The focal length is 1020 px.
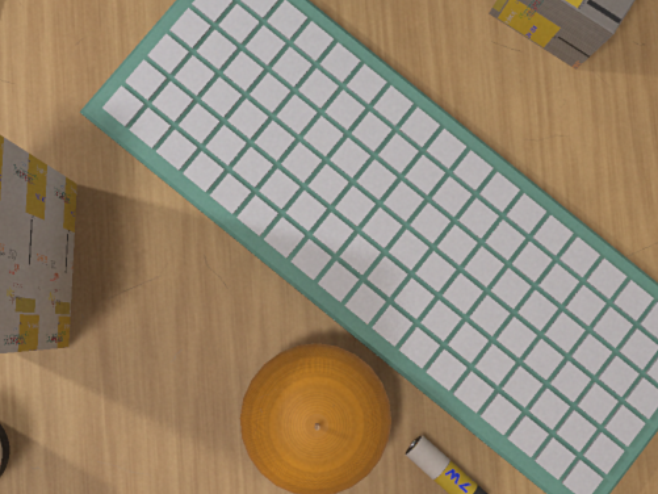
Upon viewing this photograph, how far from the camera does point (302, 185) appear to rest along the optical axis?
0.563m

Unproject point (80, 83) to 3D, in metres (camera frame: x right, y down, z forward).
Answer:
(-0.140, -0.092, 0.578)

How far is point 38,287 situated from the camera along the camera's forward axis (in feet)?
1.630

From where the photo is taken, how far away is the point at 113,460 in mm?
562

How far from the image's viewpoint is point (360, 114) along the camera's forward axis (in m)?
0.567

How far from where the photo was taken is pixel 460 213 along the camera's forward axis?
1.851 ft

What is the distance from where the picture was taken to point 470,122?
58.2 centimetres

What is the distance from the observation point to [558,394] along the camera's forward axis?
55.8 cm

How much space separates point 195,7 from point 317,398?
229 mm

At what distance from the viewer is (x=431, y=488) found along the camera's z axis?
56.6 centimetres

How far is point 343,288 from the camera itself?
55.6cm

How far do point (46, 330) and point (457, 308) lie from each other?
0.216m

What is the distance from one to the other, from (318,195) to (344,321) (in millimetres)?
71

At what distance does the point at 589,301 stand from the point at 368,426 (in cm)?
14.8

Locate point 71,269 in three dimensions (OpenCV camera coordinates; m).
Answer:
(-0.142, 0.013, 0.566)

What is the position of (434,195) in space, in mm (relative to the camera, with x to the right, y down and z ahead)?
(58, -29, 564)
